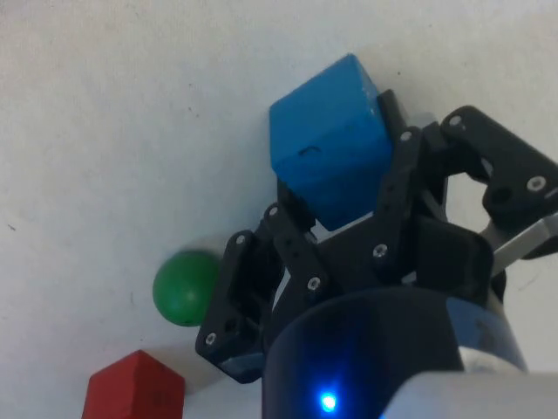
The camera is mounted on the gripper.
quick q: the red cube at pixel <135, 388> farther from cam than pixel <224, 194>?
yes
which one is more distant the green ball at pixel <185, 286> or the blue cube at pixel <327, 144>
The green ball is deeper.
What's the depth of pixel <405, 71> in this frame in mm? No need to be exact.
It's about 257 millimetres away.
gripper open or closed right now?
It's partly open, with its fingers around the blue block.
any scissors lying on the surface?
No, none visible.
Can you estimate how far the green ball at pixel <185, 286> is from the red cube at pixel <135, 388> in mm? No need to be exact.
I get 107 millimetres.
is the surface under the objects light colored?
Yes, it's a whitish surface.
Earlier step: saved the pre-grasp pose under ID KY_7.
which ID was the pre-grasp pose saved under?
KY_7
